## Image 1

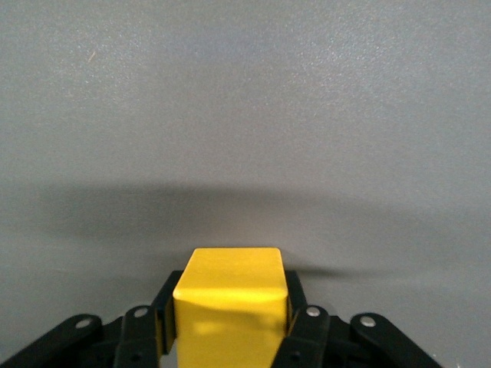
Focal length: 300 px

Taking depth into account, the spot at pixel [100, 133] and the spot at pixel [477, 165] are 21.1 cm apart.
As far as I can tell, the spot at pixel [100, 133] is 16.6 cm from the camera.
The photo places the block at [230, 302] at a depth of 12.5 cm.
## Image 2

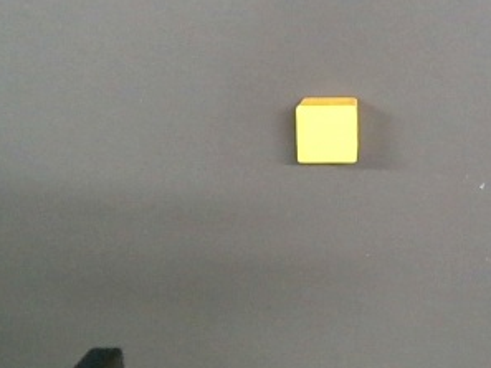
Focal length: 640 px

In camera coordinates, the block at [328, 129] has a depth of 53.7 cm.
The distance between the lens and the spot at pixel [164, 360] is 67.5 cm.
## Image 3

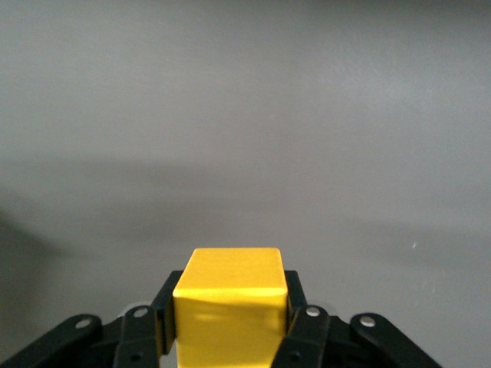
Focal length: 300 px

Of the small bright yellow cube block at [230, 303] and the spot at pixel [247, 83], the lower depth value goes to the small bright yellow cube block at [230, 303].
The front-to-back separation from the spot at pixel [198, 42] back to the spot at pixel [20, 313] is 14.4 cm.
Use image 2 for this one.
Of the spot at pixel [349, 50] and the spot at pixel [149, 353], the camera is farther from the spot at pixel [149, 353].
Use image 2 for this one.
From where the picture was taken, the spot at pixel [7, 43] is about 62.4 cm away.
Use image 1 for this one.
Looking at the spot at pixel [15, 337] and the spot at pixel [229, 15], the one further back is the spot at pixel [15, 337].
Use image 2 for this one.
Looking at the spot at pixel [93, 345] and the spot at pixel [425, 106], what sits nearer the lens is the spot at pixel [425, 106].
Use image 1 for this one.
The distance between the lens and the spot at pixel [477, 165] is 16.3 cm.
